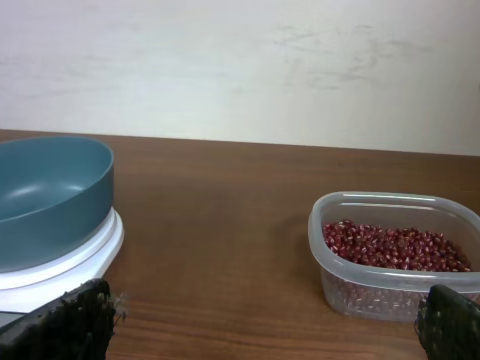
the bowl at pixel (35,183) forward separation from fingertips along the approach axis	25.5 cm.
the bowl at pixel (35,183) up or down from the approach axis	Down.
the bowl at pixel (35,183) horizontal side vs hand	Left.
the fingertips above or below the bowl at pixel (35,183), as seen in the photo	Below.
